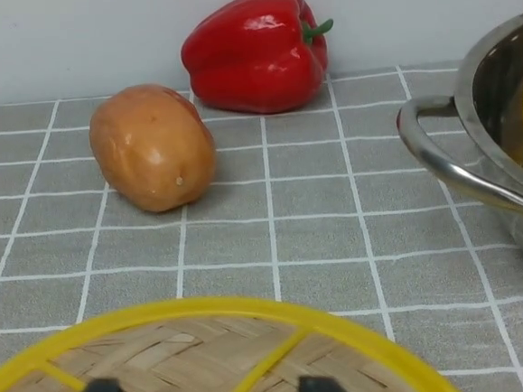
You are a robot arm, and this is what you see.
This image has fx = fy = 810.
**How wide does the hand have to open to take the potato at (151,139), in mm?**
Roughly 60 mm.

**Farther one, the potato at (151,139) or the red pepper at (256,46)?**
The red pepper.

